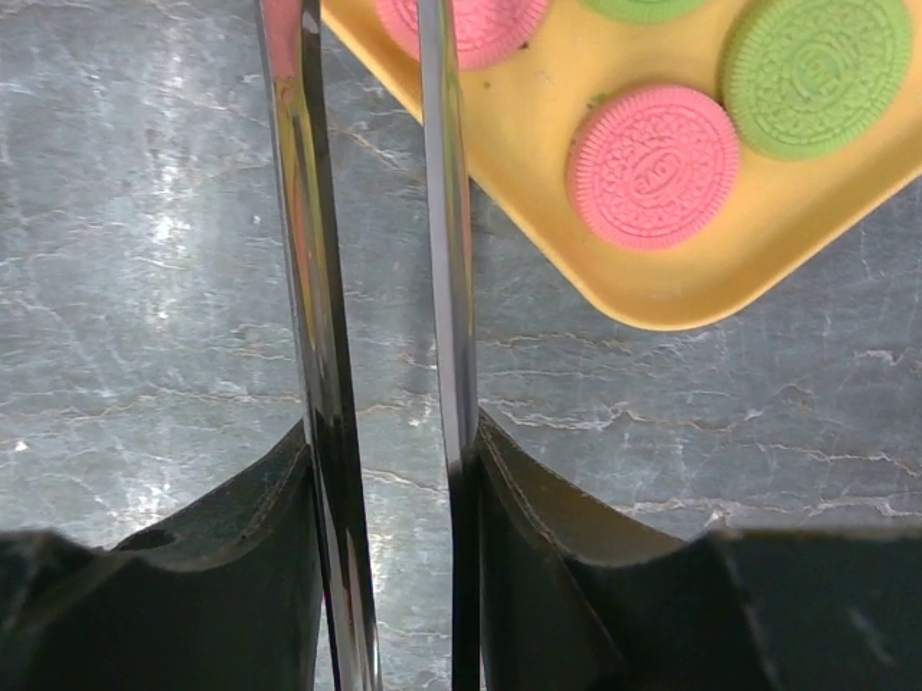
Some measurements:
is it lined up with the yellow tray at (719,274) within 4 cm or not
no
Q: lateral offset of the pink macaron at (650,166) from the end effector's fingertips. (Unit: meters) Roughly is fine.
right: 0.07 m
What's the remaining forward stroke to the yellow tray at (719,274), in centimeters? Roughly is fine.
around 5 cm
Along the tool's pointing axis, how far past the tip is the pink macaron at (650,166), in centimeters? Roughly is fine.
around 6 cm
